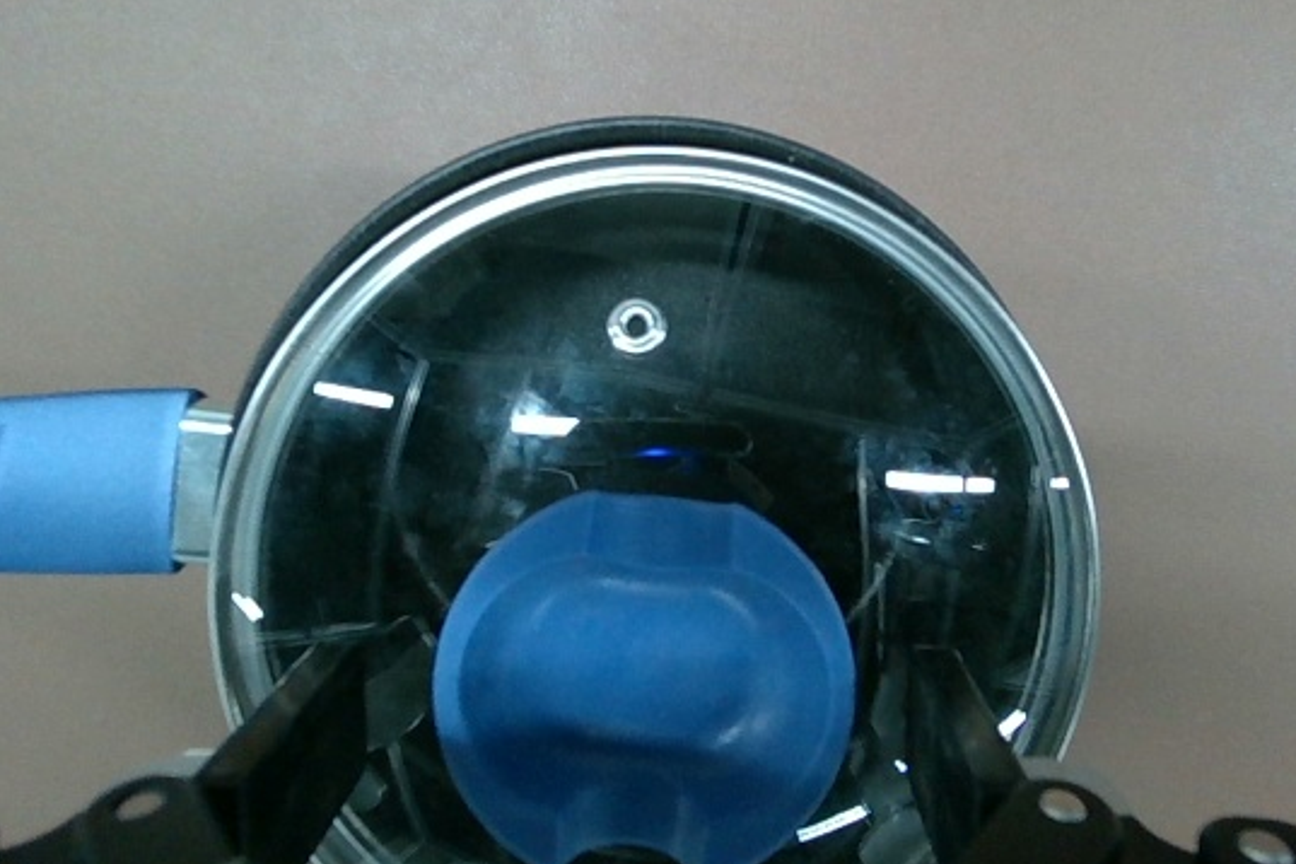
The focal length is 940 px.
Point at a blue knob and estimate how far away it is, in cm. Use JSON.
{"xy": [643, 667], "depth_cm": 12.9}
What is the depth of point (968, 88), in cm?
26.1
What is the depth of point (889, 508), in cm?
17.0
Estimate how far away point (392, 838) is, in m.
0.174
